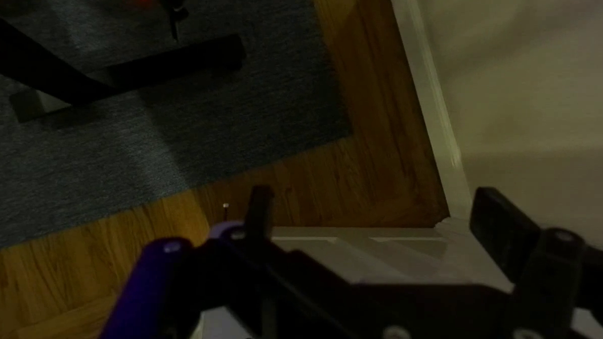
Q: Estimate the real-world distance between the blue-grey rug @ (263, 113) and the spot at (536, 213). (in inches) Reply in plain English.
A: The segment joining the blue-grey rug @ (263, 113) and the spot at (536, 213) has a length of 35.4 inches.
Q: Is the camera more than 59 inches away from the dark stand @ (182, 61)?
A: No
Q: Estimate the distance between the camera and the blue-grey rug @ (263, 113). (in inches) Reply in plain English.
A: Relative to the camera, the blue-grey rug @ (263, 113) sits at a depth of 50.6 inches.
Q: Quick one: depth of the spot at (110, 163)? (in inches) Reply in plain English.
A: The photo places the spot at (110, 163) at a depth of 46.2 inches.
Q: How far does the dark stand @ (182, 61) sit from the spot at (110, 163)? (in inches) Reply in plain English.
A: The real-world distance between the spot at (110, 163) and the dark stand @ (182, 61) is approximately 15.6 inches.
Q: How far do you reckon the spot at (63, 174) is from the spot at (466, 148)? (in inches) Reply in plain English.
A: The estimated distance from the spot at (466, 148) to the spot at (63, 174) is 51.5 inches.
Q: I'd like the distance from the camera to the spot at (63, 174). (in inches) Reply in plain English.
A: The camera depth at the spot at (63, 174) is 45.1 inches.
